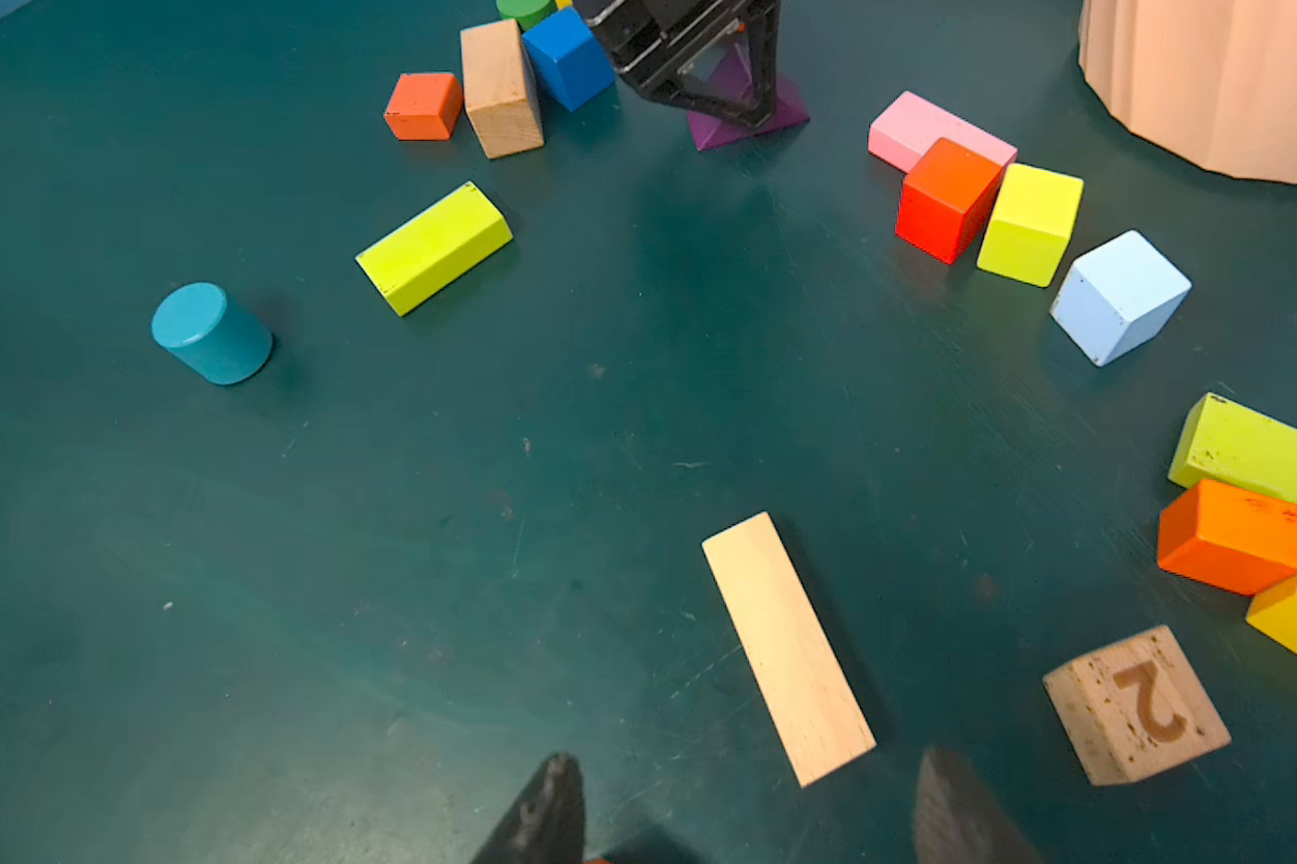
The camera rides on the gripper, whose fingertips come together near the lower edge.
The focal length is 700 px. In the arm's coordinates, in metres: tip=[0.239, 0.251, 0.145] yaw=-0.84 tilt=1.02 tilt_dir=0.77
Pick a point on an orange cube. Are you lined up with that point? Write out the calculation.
Orange cube: pixel (1229, 535)
Going straight down, the gripper lands at: (766, 837)
Gap right in the picture ≈ 0.142 m
Gap up in the picture ≈ 0.075 m
Picture right, in the arm's axes = (cos(yaw), sin(yaw)) = (cos(-0.84), sin(-0.84)) = (0.667, -0.745)
Picture up, in the arm's axes = (-sin(yaw), cos(yaw)) = (0.745, 0.667)
Move = gap right × picture right + gap up × picture up = 0.142 × (0.667, -0.745) + 0.075 × (0.745, 0.667) = (0.151, -0.056) m
Goal = tip + move = (0.239, 0.251) + (0.151, -0.056) = (0.390, 0.195) m
Distance to move = √(0.151² + (-0.056)²) = 0.161 m
Lined up (within 0.02 m)? 0.161 ≥ 0.02, so no
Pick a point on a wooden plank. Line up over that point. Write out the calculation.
Wooden plank: pixel (808, 694)
Going straight down, the gripper lands at: (766, 837)
Gap right in the picture ≈ 0.014 m
Gap up in the picture ≈ 0.035 m
Picture right, in the arm's axes = (cos(yaw), sin(yaw)) = (cos(-0.84), sin(-0.84)) = (0.667, -0.745)
Picture up, in the arm's axes = (-sin(yaw), cos(yaw)) = (0.745, 0.667)
Move = gap right × picture right + gap up × picture up = 0.014 × (0.667, -0.745) + 0.035 × (0.745, 0.667) = (0.035, 0.013) m
Goal = tip + move = (0.239, 0.251) + (0.035, 0.013) = (0.274, 0.264) m
Distance to move = √(0.035² + 0.013²) = 0.037 m
Already lined up (within 0.02 m)? 0.037 ≥ 0.02, so no
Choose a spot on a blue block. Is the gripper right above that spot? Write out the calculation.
Blue block: pixel (213, 337)
Going straight down, the gripper lands at: (766, 837)
Gap right in the picture ≈ -0.220 m
Gap up in the picture ≈ 0.158 m
Picture right, in the arm's axes = (cos(yaw), sin(yaw)) = (cos(-0.84), sin(-0.84)) = (0.667, -0.745)
Picture up, in the arm's axes = (-sin(yaw), cos(yaw)) = (0.745, 0.667)
Move = gap right × picture right + gap up × picture up = -0.220 × (0.667, -0.745) + 0.158 × (0.745, 0.667) = (-0.029, 0.269) m
Goal = tip + move = (0.239, 0.251) + (-0.029, 0.269) = (0.210, 0.520) m
Distance to move = √((-0.029)² + 0.269²) = 0.271 m
Lined up (within 0.02 m)? 0.271 ≥ 0.02, so no
